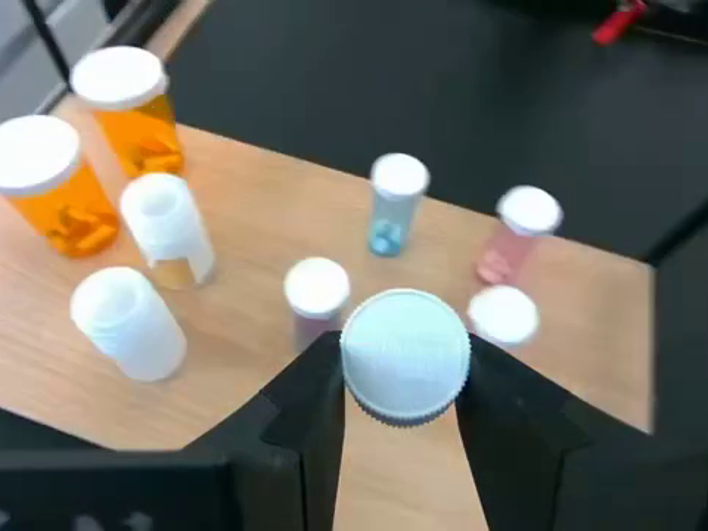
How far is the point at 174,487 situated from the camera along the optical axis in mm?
35

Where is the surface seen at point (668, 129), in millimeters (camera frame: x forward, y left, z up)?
(417, -278, 120)

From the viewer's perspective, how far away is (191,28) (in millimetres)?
437

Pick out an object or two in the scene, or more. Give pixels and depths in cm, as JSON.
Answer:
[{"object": "shelf", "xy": [14, 368], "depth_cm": 23.4}]

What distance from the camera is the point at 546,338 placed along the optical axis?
0.261m

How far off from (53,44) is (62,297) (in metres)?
0.169

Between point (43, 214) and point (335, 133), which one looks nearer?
point (43, 214)

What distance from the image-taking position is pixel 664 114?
0.427 m

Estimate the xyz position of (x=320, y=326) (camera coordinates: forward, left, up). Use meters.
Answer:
(0.208, 0.014, -0.027)

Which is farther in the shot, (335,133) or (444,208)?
(335,133)

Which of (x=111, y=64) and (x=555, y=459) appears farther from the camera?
(x=111, y=64)

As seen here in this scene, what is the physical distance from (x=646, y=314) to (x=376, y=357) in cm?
24.3

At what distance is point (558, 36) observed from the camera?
473mm

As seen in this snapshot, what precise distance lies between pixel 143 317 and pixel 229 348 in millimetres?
59

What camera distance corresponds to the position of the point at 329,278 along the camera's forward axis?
202mm

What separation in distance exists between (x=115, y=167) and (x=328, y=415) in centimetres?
27.8

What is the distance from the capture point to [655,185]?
0.382 meters

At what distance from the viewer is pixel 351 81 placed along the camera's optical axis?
1.366 feet
